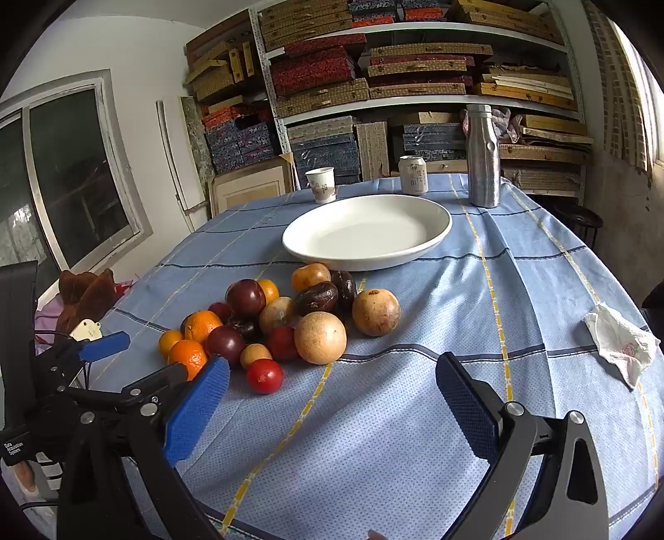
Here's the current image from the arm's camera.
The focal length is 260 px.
- distance camera the red tomato at [264, 376]
[centimeters] Digits only.
= 18.3
- Is the distance from the camera to pixel [520, 251] smaller than the distance from the camera to pixel [362, 474]? Return a boolean.
= false
- If I drew a straight line from the red tomato at [264, 376] to pixel [520, 251], how long would it be? [centimeters] Digits only.
= 35.3
